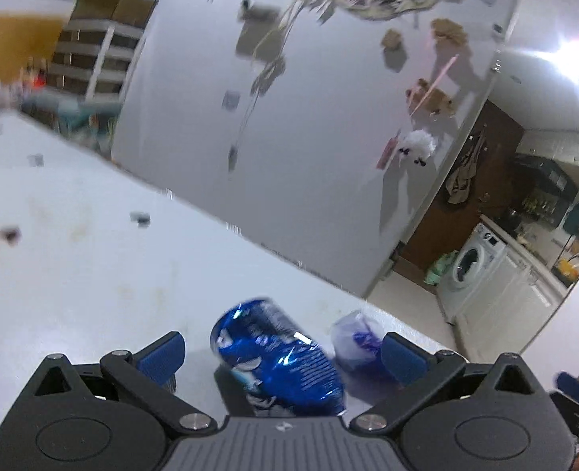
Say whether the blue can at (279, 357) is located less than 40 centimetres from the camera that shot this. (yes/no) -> yes
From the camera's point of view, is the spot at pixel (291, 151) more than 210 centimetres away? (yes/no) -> no
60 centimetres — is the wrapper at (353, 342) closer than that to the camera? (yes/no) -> yes
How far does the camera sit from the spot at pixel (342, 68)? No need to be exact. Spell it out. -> seventy-six centimetres
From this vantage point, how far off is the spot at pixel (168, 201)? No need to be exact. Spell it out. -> forty-one centimetres
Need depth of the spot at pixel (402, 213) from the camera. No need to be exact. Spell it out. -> eighty-five centimetres
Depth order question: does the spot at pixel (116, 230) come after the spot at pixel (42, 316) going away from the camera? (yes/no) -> yes
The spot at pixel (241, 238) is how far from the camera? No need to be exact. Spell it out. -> forty-one centimetres
